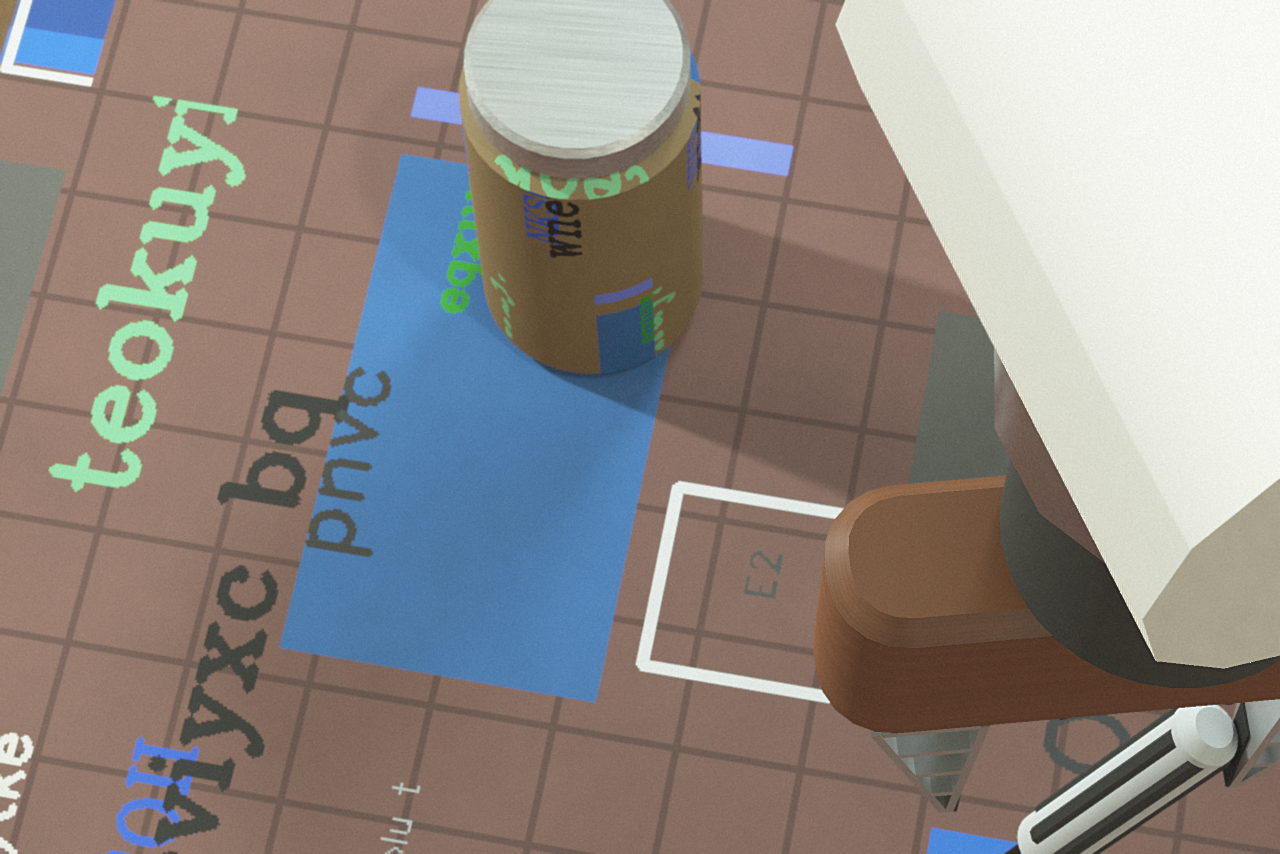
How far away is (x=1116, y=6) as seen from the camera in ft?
1.79

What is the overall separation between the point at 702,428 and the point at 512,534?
6.4 centimetres

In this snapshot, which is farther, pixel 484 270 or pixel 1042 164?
pixel 484 270

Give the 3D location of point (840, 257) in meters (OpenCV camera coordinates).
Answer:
(0.060, -0.050, 1.093)

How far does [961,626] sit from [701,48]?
18.06 inches

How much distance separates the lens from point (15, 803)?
40.47 inches

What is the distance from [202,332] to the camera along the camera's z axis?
1.09 meters

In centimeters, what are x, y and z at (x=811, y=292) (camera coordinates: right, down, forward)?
(5.1, -4.0, 108.8)

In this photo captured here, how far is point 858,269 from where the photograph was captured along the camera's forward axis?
109.1 centimetres

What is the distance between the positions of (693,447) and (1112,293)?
20.86 inches

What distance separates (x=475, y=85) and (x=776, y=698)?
0.650 ft

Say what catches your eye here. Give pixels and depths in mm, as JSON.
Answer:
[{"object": "jar", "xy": [585, 176], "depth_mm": 967}]

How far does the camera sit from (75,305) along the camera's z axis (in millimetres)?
1092

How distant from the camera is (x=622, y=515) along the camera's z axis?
106.0 centimetres

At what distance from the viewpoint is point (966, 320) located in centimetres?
108.3

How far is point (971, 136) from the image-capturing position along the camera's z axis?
1.845 ft

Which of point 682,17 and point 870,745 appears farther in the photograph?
point 682,17

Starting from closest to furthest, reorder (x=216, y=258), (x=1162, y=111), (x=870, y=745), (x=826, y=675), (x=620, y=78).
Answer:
1. (x=1162, y=111)
2. (x=826, y=675)
3. (x=620, y=78)
4. (x=870, y=745)
5. (x=216, y=258)
